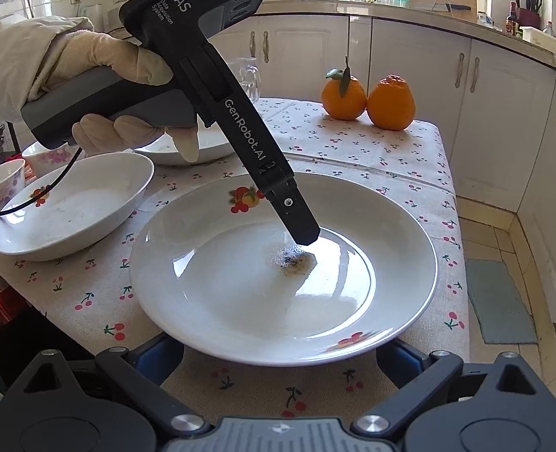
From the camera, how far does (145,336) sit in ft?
0.52

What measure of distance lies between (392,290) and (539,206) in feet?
3.88

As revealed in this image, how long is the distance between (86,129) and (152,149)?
231 mm

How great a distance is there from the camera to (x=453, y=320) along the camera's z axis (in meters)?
0.17

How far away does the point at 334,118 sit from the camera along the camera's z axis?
512mm

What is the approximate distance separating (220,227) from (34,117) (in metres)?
0.16

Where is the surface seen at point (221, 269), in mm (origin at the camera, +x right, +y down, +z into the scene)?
(-32, 24, 174)

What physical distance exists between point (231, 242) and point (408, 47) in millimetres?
1146

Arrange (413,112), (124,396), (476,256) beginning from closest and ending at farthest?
(124,396)
(413,112)
(476,256)

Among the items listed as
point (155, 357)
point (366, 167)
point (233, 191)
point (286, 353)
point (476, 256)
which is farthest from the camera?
point (476, 256)

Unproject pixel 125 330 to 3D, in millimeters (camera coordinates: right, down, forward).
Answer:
(-90, 59, 163)

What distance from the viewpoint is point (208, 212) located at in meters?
0.20

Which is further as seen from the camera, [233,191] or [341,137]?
[341,137]

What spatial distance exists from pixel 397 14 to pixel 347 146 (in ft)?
2.86

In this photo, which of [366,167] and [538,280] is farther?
[538,280]

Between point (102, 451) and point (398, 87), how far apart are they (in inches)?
20.37

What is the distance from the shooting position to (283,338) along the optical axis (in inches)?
5.54

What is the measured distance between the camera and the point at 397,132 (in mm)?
470

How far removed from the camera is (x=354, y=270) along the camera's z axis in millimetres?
173

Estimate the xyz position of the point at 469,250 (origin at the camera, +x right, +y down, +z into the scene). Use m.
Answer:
(0.738, 0.079, 1.051)

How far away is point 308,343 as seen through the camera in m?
0.14

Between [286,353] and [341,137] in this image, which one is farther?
[341,137]

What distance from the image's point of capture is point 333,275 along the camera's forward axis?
171 millimetres
